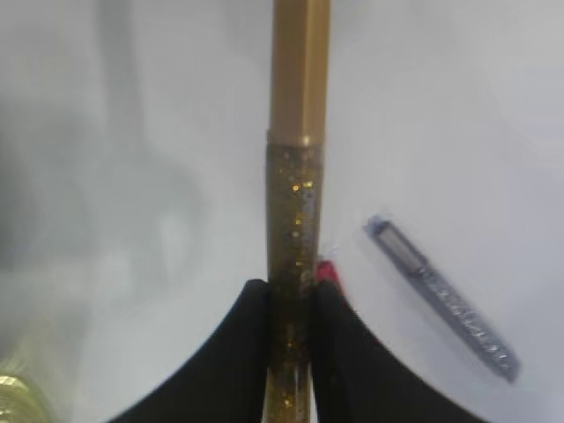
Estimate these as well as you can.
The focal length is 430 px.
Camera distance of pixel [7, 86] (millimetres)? approximately 192 millimetres
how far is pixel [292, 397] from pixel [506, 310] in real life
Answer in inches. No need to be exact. approximately 8 inches
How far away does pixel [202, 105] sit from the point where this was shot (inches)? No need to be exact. approximately 8 inches
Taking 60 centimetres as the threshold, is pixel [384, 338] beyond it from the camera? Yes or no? no
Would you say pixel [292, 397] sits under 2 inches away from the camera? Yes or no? no
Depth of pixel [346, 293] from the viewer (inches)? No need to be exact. approximately 9 inches
